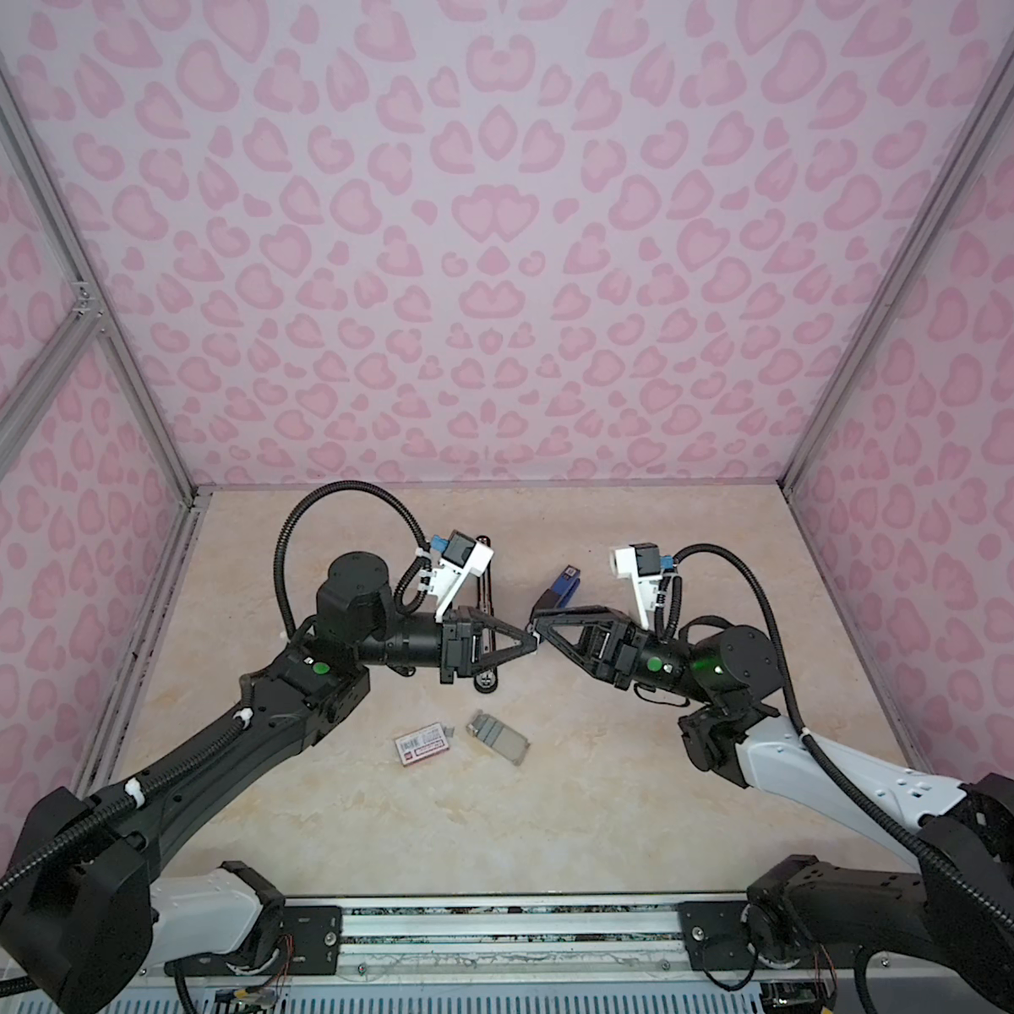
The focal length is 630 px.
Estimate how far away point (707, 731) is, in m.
0.638
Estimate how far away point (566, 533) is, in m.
1.160
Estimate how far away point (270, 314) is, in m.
0.987
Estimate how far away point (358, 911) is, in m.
0.775
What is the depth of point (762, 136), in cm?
82.1
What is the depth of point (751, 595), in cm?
70.7
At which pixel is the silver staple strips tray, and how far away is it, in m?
(493, 733), 0.912 m
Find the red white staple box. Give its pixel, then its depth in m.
(430, 740), 0.893 m
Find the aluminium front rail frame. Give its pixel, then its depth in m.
(605, 948), 0.748 m
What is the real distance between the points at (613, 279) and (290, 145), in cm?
48.8
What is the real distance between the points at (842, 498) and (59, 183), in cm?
131.0
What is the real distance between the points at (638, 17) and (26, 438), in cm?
87.7
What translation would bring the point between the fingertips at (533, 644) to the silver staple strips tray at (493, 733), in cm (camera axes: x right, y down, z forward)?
-2.8, 17.1, 24.9
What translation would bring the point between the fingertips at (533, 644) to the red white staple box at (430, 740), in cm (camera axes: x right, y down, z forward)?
-11.7, 17.4, 23.0
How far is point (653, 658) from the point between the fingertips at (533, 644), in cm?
12.3
